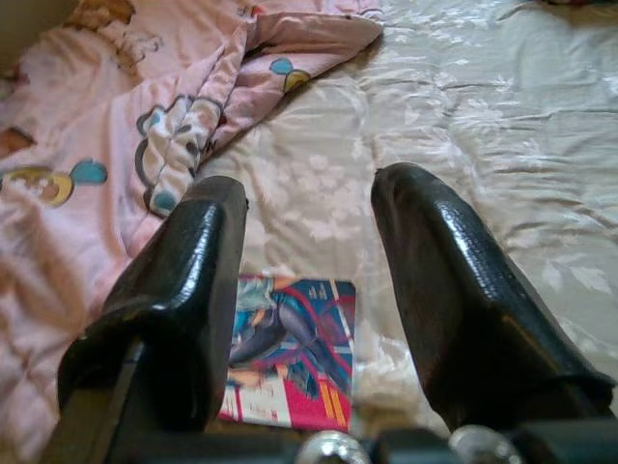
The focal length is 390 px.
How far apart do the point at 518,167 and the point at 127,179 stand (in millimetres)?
520

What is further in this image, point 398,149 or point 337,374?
point 398,149

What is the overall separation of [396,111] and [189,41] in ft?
1.375

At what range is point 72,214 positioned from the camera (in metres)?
0.433

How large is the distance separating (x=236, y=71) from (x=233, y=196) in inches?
22.70

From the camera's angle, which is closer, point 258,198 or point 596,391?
point 596,391

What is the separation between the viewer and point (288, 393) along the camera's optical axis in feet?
1.154

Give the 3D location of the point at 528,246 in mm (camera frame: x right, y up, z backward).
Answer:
(263, -19, -461)

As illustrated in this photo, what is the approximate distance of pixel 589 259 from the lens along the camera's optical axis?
44.7cm

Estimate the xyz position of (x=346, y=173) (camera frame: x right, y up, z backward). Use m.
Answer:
(0.054, 0.078, -0.540)

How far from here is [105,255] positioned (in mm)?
415

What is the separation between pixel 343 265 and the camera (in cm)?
44.6

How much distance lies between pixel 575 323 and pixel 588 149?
296 millimetres

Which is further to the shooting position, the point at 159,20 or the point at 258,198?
the point at 159,20

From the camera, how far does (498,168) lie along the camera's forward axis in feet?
1.774

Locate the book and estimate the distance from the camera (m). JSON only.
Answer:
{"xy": [291, 362], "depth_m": 0.369}

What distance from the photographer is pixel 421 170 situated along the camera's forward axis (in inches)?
3.35

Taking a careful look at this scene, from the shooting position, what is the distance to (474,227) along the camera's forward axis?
0.068 meters
